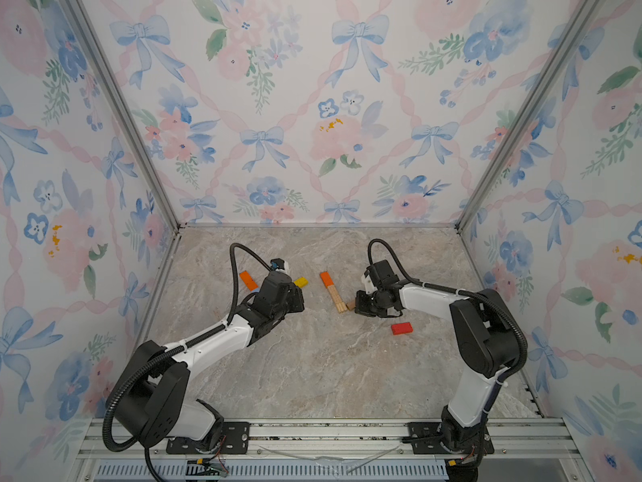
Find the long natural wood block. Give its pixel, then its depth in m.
(338, 301), 1.003 m
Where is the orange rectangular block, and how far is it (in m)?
(328, 280), 1.059 m
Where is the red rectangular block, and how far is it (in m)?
(402, 328), 0.949 m
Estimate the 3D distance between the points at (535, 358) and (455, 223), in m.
0.59
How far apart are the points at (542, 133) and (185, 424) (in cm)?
117.5
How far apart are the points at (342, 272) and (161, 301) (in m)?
0.64
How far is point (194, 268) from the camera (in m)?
1.10
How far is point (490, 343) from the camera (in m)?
0.51
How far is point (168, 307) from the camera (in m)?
1.00
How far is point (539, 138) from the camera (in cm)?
88.3
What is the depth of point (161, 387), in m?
0.43
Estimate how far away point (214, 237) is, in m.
1.19
